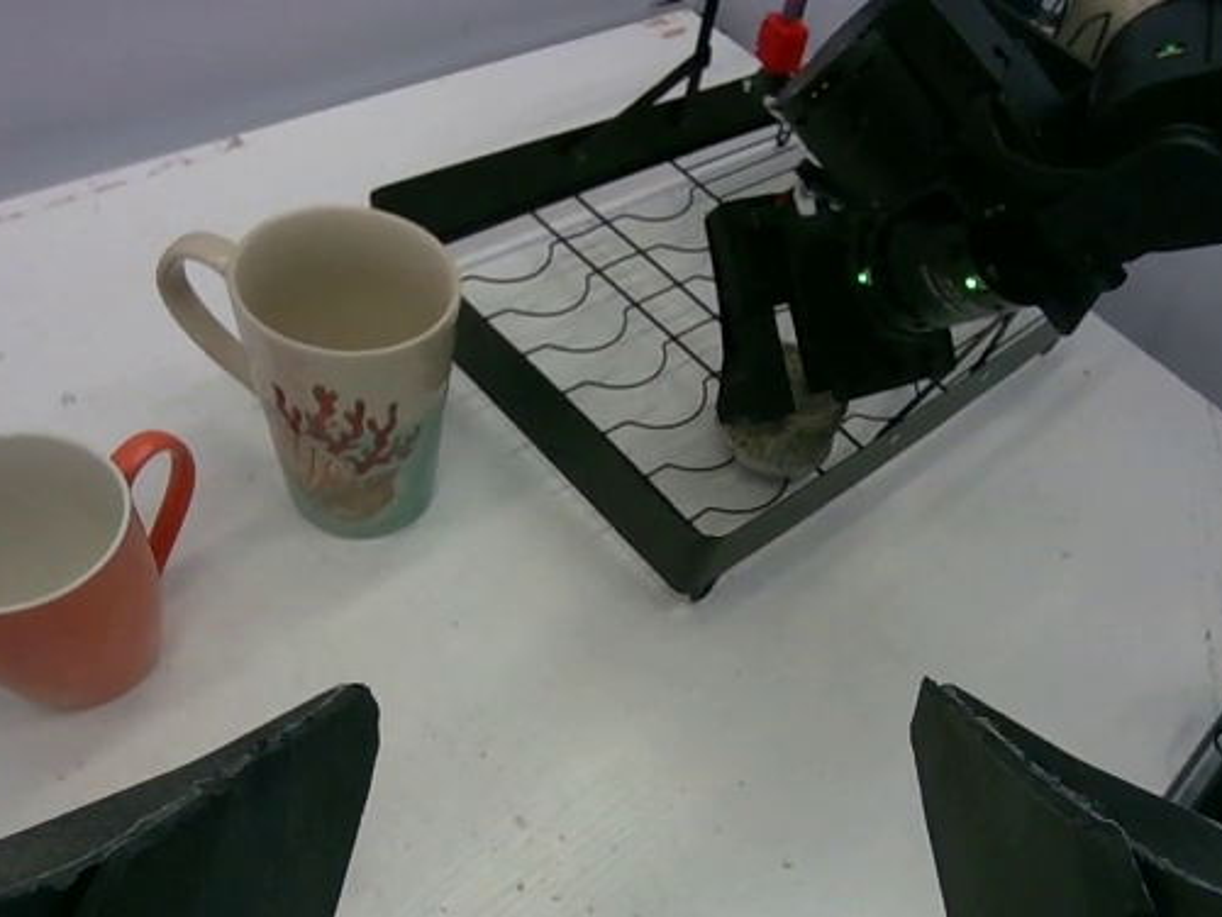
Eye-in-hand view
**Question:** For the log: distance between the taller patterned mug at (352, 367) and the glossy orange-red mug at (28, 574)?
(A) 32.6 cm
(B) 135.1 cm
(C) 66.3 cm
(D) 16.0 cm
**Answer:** (D) 16.0 cm

